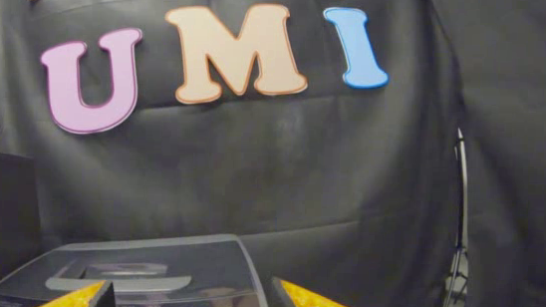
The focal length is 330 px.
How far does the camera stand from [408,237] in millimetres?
820

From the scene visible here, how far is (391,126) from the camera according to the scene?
2.760 ft

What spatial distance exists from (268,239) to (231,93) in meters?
0.409

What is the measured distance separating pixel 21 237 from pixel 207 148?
1.508 feet

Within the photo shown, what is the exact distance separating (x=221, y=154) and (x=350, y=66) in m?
0.452

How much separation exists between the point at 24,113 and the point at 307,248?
2.726 ft

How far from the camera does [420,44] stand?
0.913 metres

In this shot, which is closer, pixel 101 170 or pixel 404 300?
pixel 101 170

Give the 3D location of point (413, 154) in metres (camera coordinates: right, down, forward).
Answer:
(0.393, 0.003, 0.846)

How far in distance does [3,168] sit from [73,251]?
215 millimetres

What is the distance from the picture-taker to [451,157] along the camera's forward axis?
34.89 inches

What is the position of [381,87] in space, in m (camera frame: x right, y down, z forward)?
(0.310, -0.208, 0.868)

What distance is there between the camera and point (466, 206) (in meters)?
0.881

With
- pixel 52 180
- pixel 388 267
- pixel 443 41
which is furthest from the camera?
pixel 443 41

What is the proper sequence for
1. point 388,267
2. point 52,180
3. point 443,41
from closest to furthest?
point 52,180 → point 388,267 → point 443,41

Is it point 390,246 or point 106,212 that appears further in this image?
point 390,246

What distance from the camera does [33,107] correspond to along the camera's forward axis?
67.2cm

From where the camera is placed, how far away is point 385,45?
89.8cm

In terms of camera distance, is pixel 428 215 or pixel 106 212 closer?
pixel 106 212

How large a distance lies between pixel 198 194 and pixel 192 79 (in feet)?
1.045

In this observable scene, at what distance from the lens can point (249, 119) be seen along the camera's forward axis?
772mm

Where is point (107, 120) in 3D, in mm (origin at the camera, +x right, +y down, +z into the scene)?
(-391, -94, 702)

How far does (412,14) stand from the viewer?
0.932 metres
